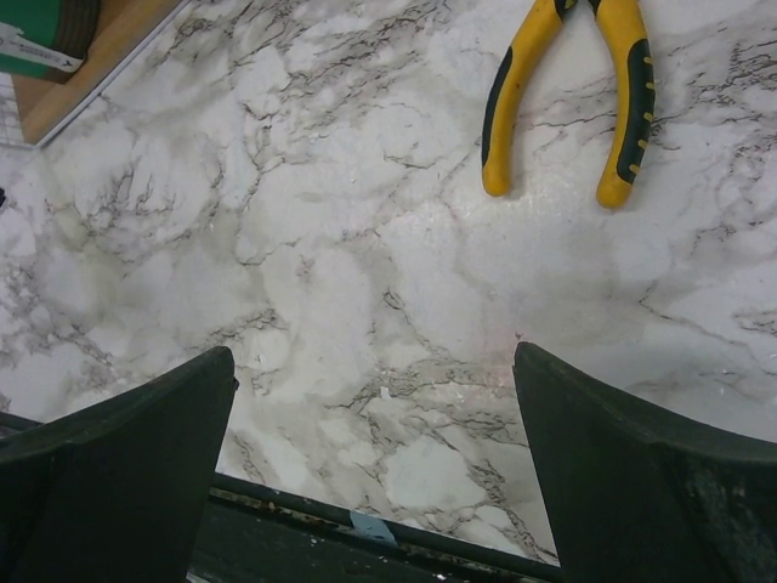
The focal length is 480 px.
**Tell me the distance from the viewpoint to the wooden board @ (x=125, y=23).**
0.330 meters.

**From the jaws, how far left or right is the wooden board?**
Left: 0.178 meters.

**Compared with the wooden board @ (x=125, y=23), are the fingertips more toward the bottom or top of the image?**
Bottom.

